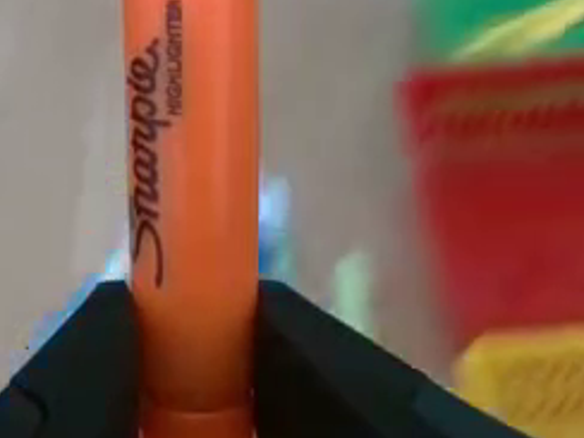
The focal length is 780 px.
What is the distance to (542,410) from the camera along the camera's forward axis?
30.9 cm

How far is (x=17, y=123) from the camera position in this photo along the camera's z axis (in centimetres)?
40.0

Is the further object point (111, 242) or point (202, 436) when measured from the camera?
point (111, 242)

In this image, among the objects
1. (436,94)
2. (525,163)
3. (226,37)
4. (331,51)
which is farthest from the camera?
(331,51)

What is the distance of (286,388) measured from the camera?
0.087 m

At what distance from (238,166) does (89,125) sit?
322 millimetres

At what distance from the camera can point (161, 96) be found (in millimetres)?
93

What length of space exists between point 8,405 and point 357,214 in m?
0.310

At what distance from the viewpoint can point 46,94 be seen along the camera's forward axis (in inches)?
16.15

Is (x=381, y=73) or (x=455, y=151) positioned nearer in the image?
(x=455, y=151)

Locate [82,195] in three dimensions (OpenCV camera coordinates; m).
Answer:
(-0.104, -0.012, 0.375)

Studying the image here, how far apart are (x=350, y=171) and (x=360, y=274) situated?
58 mm

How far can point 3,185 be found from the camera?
1.240 feet

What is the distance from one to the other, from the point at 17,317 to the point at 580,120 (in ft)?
0.863

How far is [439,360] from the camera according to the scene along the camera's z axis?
33.6cm

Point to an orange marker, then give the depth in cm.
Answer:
[183, 73], 9.2 cm

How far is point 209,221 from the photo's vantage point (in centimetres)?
9.4

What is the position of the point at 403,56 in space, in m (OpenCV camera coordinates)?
(0.055, -0.085, 0.424)
